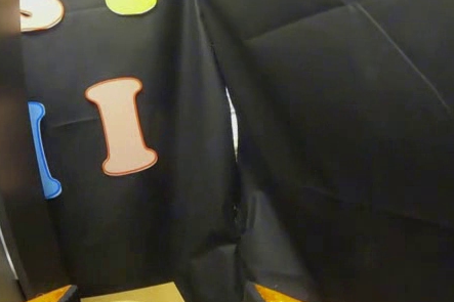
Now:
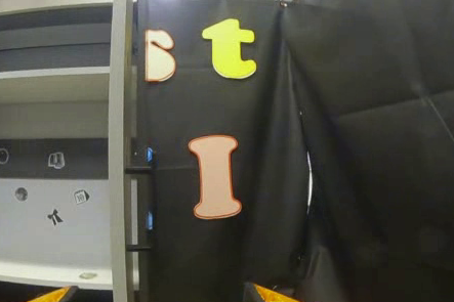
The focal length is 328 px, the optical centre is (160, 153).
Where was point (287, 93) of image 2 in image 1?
[196, 25]
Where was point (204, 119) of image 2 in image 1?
[101, 63]
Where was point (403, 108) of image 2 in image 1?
[328, 17]
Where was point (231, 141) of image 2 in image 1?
[134, 84]
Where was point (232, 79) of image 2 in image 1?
[129, 16]
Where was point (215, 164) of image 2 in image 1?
[119, 111]
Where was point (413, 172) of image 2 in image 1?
[353, 94]
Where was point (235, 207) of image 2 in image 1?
[149, 158]
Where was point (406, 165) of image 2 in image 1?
[342, 86]
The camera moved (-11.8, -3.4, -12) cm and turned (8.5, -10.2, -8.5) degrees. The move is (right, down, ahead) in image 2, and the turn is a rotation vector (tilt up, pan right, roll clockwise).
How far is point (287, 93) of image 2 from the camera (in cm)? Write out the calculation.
In image 1: (196, 25)
Lens distortion: too large to triangulate
Depth ≈ 106.5 cm
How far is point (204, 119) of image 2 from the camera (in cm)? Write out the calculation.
In image 1: (101, 63)
Lens distortion: too large to triangulate
Depth ≈ 105.1 cm
